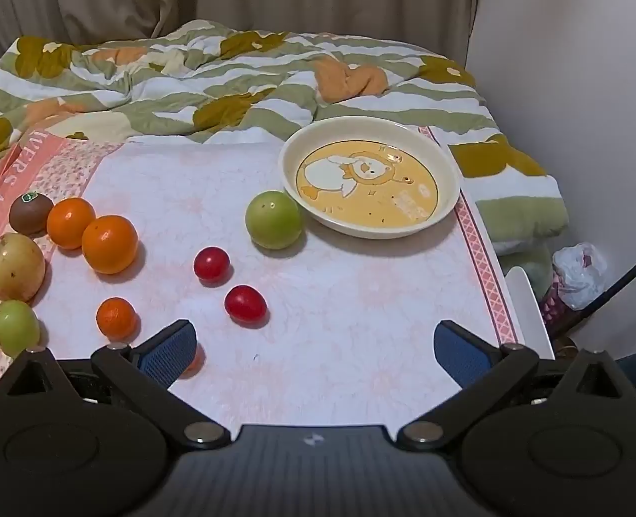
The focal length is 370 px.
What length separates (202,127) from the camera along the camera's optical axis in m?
0.80

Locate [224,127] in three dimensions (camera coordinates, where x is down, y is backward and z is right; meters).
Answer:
(-0.295, -0.794, -0.211)

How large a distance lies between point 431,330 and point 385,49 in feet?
3.75

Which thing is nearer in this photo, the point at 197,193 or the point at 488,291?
the point at 488,291

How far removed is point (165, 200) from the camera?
15.63 inches

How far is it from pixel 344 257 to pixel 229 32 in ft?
3.92

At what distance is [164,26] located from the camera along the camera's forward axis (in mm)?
1176

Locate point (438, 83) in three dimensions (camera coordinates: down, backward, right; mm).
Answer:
(-511, -983, 362)

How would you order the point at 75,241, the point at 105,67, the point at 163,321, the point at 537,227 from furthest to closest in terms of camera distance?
the point at 105,67 → the point at 537,227 → the point at 75,241 → the point at 163,321

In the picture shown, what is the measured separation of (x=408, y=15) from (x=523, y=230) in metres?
1.19

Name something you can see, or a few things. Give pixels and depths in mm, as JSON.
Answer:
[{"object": "small mandarin", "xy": [115, 316], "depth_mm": 277}, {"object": "plastic bag", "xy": [579, 272], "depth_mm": 693}, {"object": "bowl", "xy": [449, 197], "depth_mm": 383}]

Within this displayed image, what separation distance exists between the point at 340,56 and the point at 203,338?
42.19 inches

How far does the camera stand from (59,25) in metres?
1.06

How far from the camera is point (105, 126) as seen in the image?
75.7cm

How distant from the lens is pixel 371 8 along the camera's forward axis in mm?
1256

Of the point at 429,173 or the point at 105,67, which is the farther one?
the point at 105,67

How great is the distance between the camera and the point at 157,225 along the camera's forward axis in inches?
14.75

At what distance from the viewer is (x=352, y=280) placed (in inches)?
13.59
